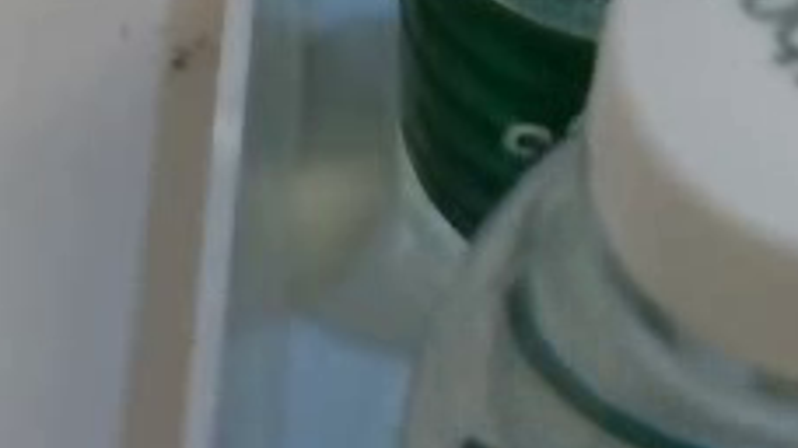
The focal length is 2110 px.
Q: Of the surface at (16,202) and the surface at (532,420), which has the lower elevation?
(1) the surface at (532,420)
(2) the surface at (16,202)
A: (2) the surface at (16,202)
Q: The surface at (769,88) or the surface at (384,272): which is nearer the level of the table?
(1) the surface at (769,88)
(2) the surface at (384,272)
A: (2) the surface at (384,272)
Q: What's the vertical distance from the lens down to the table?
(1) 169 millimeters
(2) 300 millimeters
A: (2) 300 millimeters
